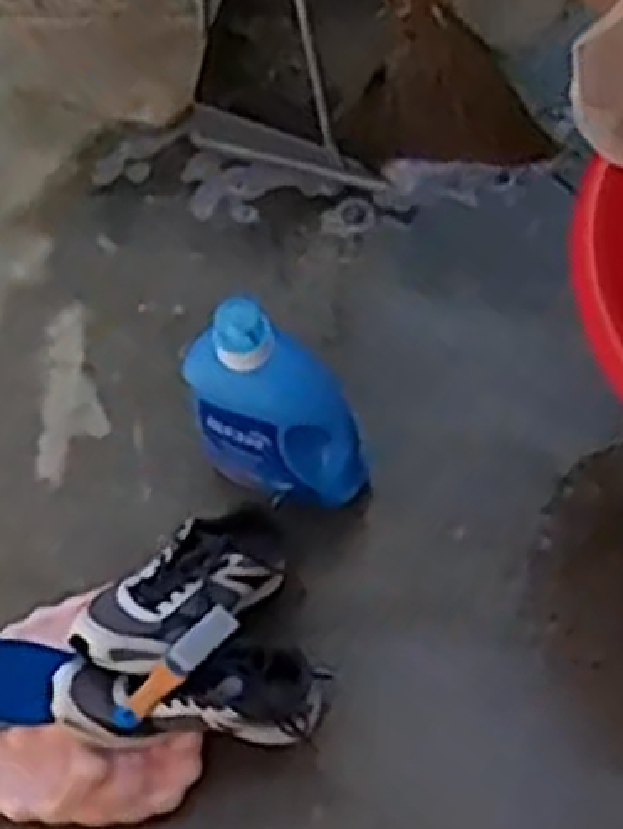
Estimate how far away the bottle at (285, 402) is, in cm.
151.0
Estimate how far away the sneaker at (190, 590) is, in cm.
142.9
